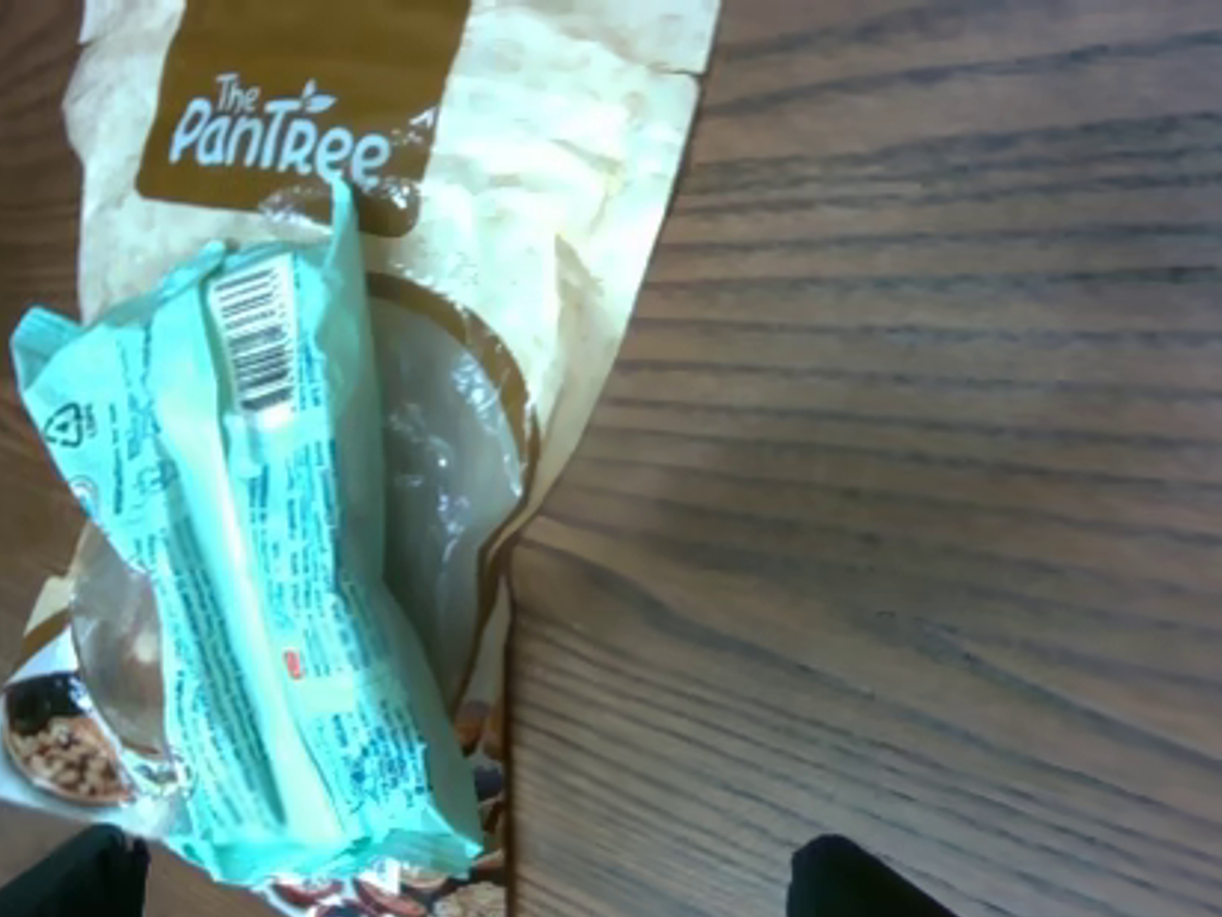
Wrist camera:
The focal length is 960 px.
Operator: Please estimate the real-world length of the barcode, taking its longest visible dimension. A rough figure will do.
Robot: Probably 1 in.
Operator: I want to know how far the teal packet is from the camera. A rough figure will do.
Robot: The depth is 7 in.
Operator: Depth of the barcode from the viewer? A rough figure will do.
Robot: Depth: 7 in.
